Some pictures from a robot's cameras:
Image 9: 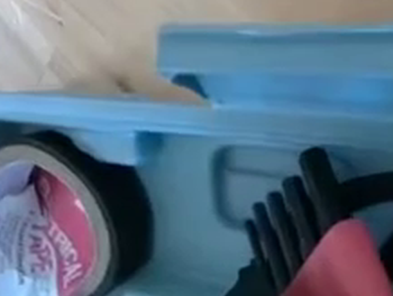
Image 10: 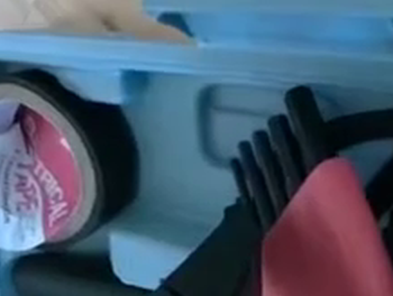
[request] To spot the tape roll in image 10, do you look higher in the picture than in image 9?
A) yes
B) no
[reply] A
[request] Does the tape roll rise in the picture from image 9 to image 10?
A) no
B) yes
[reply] B
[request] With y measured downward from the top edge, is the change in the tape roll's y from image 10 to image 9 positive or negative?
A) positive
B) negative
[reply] A
